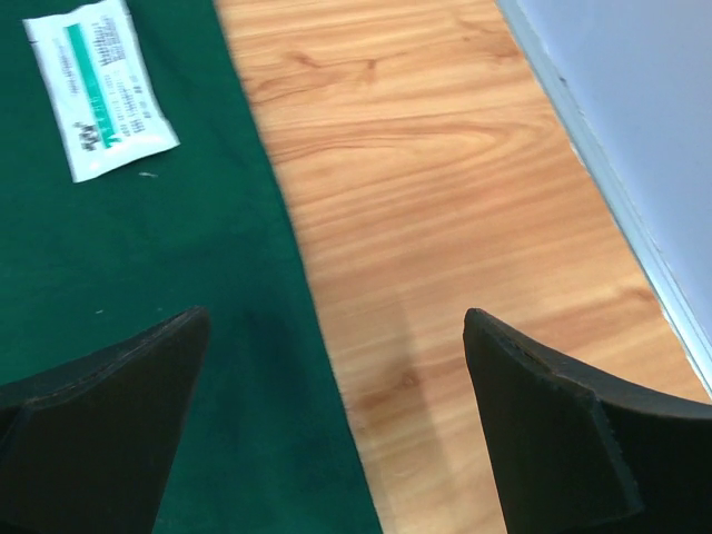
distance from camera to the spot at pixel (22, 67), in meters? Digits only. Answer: 0.207
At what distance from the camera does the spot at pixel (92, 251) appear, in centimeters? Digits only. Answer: 18.6
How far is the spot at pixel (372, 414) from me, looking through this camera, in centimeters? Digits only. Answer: 18.5
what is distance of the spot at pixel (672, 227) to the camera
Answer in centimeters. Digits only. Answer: 25.4
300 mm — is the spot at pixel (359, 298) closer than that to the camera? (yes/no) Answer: Yes
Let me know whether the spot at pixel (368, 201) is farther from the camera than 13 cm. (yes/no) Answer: Yes
